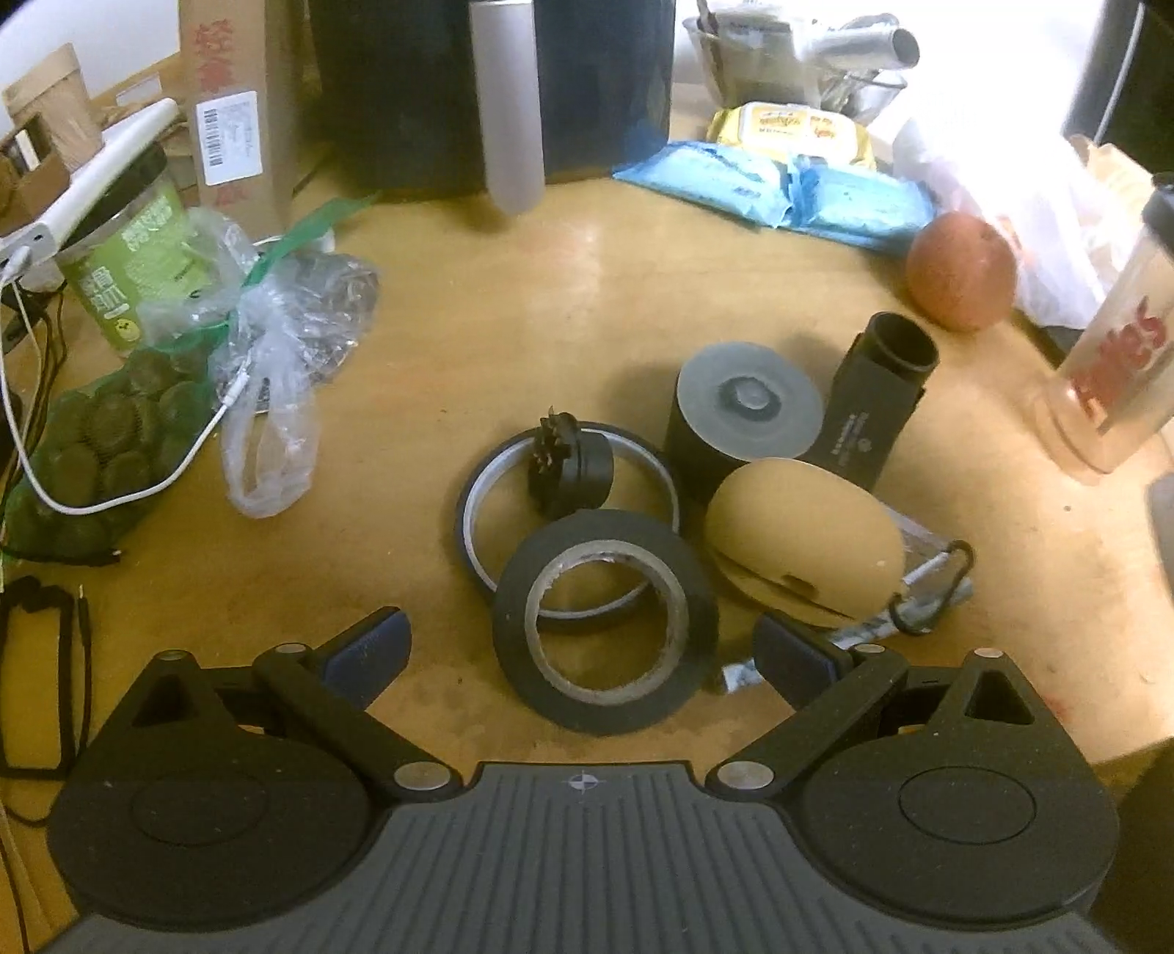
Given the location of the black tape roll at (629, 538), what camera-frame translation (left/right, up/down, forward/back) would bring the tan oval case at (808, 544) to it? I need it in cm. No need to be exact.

left: 5 centimetres, then up: 0 centimetres, then forward: 2 centimetres

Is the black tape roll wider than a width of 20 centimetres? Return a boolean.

false

